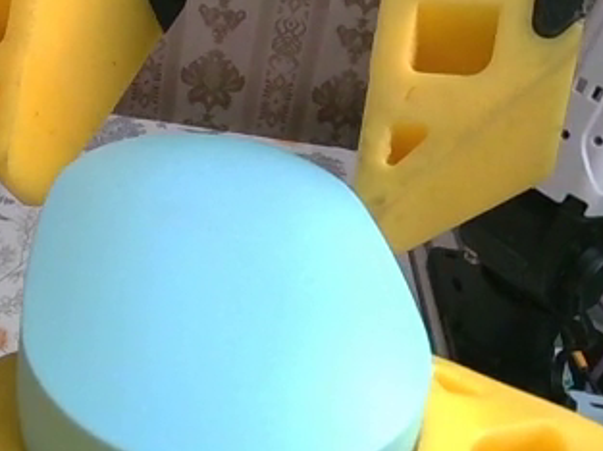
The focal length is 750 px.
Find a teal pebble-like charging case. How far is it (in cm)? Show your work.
Position in the image: (224, 361)
Endpoints: (20, 358), (430, 358)
Span in the image = 430 - 20 = 410 px
Physical span ≈ 3.7 cm
Depth = focal length * physical span / span in the image = 750 * 3.7 / 410 = 6.8 cm
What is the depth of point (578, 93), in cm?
42.3
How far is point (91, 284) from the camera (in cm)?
7.1
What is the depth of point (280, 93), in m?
0.802
